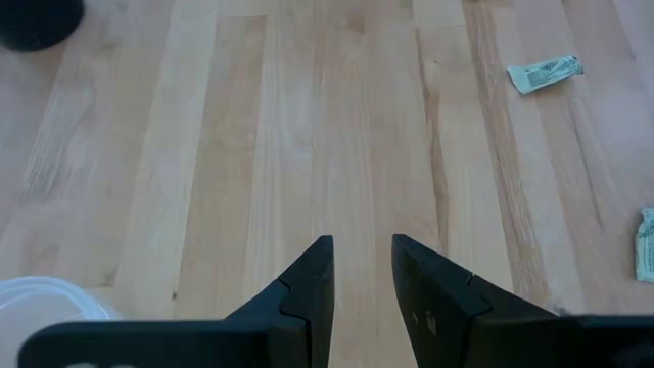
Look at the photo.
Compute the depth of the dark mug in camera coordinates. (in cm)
29.1 centimetres.
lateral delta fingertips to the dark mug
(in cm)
26.9 centimetres to the left.
